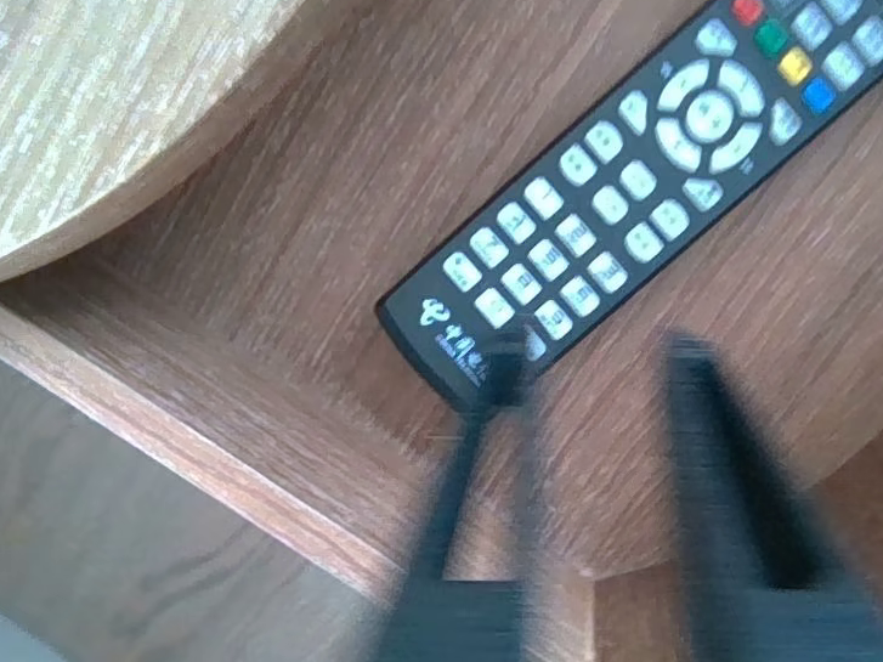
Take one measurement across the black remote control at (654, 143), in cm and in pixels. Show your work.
Physical size ~ 5.0 cm
Edges: (610, 92), (719, 218)
Size in the image = sqrt((719 - 610)**2 + (218 - 92)**2) = 167 px
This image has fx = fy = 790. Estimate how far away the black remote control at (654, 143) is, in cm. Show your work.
Distance from the camera = focal length * physical size / size in the image = 790 * 5.0 / 167 = 23.7 cm
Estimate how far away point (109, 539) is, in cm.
80.5
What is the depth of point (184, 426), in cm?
20.9
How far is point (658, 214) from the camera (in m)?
0.24
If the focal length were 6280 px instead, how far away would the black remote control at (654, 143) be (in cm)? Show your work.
Distance from the camera = focal length * physical size / size in the image = 6280 * 5.0 / 167 = 188.0 cm
